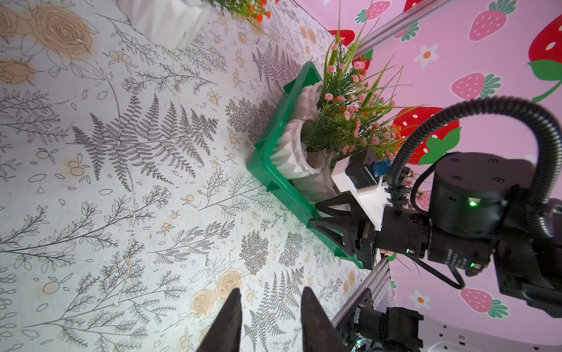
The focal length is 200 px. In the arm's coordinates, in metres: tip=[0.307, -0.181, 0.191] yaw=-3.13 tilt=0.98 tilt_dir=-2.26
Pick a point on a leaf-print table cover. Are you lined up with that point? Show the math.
Leaf-print table cover: pixel (143, 224)
Spot straight below the gripper: (164, 256)
Offset right in the image ≈ -0.025 m
Offset up in the image ≈ 0.033 m
Image right, in the arm's axes = (cos(yaw), sin(yaw)) = (cos(-3.13), sin(-3.13)) = (-1.000, -0.012)
Image up, in the arm's axes = (-sin(yaw), cos(yaw)) = (0.012, -1.000)
Move = offset right × image right + offset up × image up = -0.025 × (-1.000, -0.012) + 0.033 × (0.012, -1.000) = (0.025, -0.033) m
New position = tip + move = (0.307, -0.181) + (0.025, -0.033) = (0.332, -0.214) m
Distance to move = √(0.025² + (-0.033)²) = 0.041 m
Lined up (within 0.02 m)? 0.041 ≥ 0.02, so no
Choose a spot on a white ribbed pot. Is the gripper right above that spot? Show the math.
White ribbed pot: pixel (168, 21)
Spot straight below the gripper: (164, 256)
Offset right in the image ≈ -0.035 m (measured parallel to the ground, though from here the point appears right of the landing spot)
Offset up in the image ≈ 0.231 m
Image right, in the arm's axes = (cos(yaw), sin(yaw)) = (cos(-3.13), sin(-3.13)) = (-1.000, -0.012)
Image up, in the arm's axes = (-sin(yaw), cos(yaw)) = (0.012, -1.000)
Move = offset right × image right + offset up × image up = -0.035 × (-1.000, -0.012) + 0.231 × (0.012, -1.000) = (0.038, -0.231) m
New position = tip + move = (0.307, -0.181) + (0.038, -0.231) = (0.345, -0.412) m
Distance to move = √(0.038² + (-0.231)²) = 0.234 m
Lined up (within 0.02 m)? 0.234 ≥ 0.02, so no
